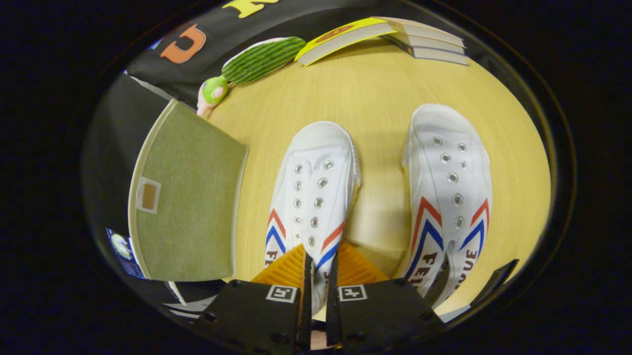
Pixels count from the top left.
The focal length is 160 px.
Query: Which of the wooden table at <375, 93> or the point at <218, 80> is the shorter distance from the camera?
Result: wooden table at <375, 93>
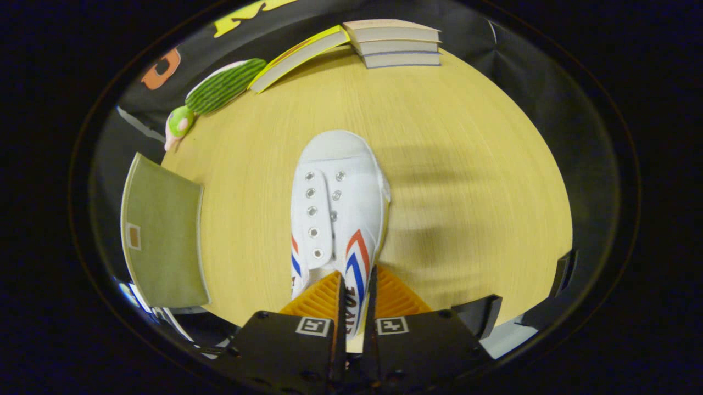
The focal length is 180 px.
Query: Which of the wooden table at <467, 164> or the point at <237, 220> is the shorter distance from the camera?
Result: wooden table at <467, 164>
